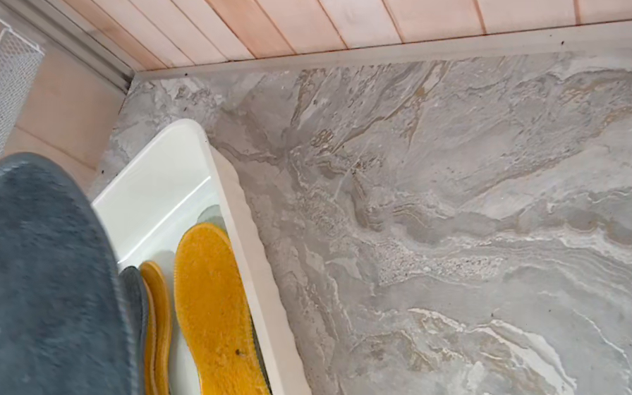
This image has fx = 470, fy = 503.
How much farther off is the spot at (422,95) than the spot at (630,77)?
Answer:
Depth difference is 8.8 cm.
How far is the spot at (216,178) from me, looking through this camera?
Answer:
Estimated at 39.5 cm.
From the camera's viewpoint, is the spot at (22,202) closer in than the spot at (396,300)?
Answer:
yes
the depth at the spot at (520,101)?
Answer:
About 35.4 cm.
